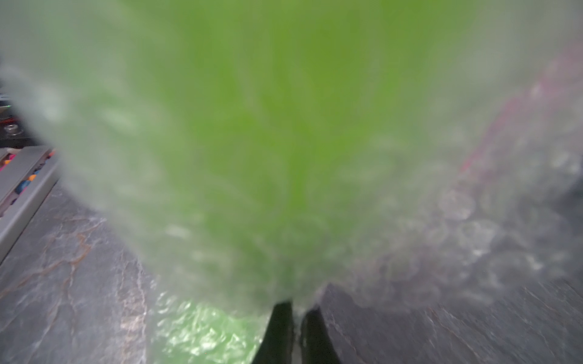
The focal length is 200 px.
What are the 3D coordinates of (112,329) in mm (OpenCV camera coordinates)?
(-102, 81, 116)

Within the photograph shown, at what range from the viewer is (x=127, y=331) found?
0.116 m

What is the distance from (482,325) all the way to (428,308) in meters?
0.035

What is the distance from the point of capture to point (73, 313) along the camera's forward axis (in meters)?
0.119

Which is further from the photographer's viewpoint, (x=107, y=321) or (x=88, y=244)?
(x=88, y=244)

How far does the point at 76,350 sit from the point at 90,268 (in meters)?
0.046

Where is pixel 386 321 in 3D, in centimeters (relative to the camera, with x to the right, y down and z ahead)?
(6.1, 8.8, 13.3)

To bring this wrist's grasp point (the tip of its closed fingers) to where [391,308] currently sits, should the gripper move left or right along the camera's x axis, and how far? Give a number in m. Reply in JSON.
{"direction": "right", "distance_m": 0.066}

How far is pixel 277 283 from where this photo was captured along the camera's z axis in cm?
10.5

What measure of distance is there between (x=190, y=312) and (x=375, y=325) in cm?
11.6

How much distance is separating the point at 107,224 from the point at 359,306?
0.200 metres

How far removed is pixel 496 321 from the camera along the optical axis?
0.140 metres

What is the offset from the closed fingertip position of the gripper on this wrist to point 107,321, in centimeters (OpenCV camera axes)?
(-10.8, 2.7, 2.3)

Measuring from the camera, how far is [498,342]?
13.1 cm

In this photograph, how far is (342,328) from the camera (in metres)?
0.127

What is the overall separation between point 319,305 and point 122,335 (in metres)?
0.119

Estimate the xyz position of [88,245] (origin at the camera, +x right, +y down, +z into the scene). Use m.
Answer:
(-0.149, 0.047, 0.149)

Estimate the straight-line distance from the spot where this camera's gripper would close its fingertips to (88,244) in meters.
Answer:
0.160

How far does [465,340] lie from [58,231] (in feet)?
0.964

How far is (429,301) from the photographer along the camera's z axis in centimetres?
14.5

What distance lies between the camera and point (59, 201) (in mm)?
174

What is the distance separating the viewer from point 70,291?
4.99 inches
